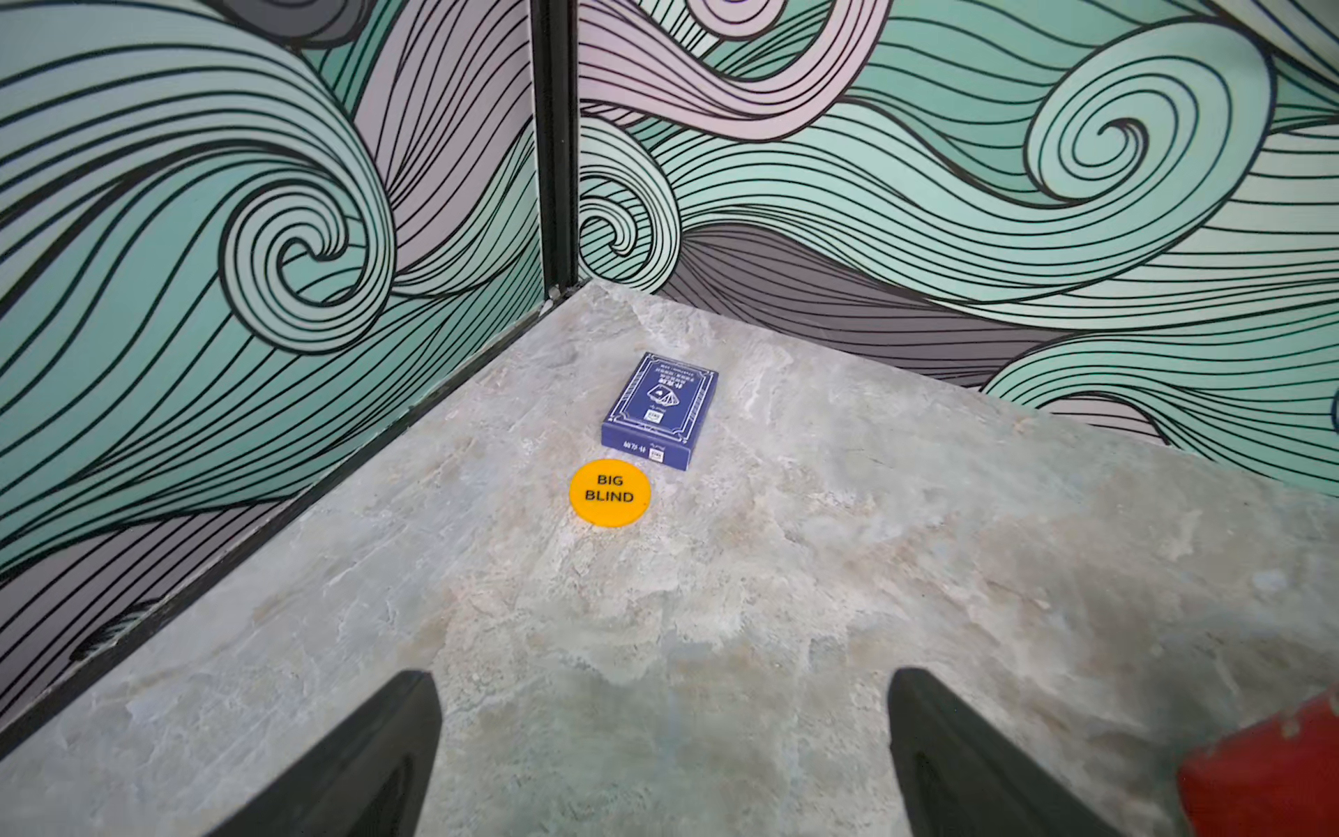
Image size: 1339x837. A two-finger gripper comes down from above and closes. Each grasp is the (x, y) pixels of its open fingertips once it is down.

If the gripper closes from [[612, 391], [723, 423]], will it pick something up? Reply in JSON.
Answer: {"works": true}

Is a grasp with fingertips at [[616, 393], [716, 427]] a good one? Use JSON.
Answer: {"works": true}

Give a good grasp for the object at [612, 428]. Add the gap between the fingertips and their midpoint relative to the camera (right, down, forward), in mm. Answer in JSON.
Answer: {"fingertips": [[611, 396], [718, 429]], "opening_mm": 80, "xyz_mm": [2, -9, 333]}

